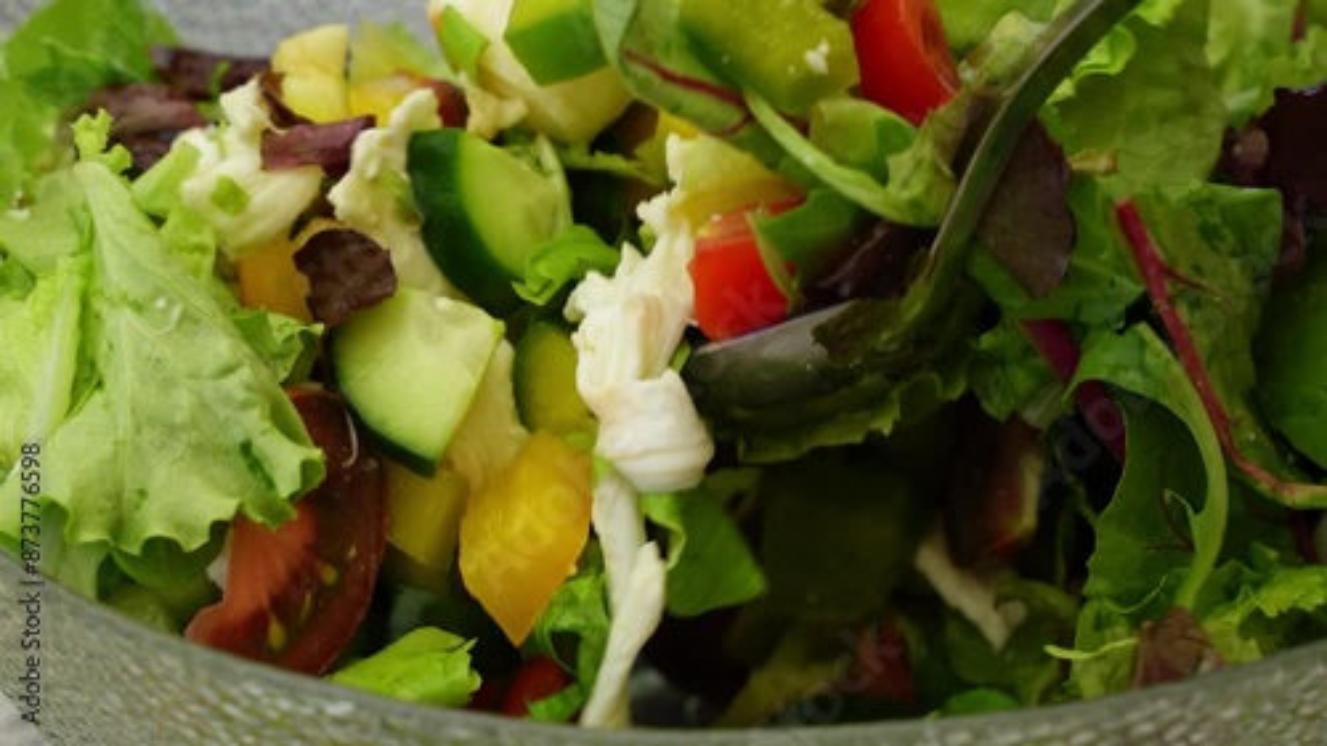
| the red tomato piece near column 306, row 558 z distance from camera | 38.9 centimetres |
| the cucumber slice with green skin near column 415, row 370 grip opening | 2.5 centimetres |
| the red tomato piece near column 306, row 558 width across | 2.2 centimetres |
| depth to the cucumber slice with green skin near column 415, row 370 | 40.2 centimetres |
